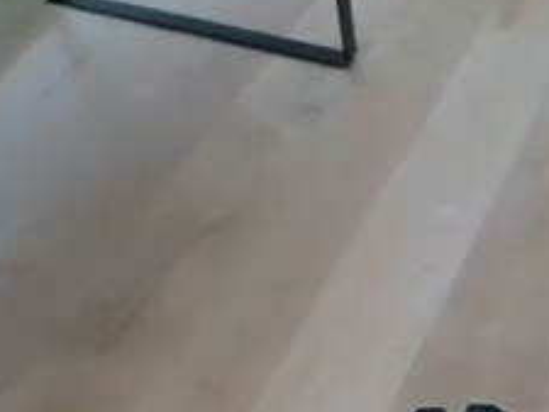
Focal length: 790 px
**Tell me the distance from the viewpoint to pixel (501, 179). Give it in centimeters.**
33.3cm

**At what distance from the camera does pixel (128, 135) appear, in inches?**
15.6in

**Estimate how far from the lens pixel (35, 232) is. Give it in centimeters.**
36.5cm

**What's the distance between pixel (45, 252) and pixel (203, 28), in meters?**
0.155m

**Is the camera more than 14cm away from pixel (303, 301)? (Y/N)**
Y

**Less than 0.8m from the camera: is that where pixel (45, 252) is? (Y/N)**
Y

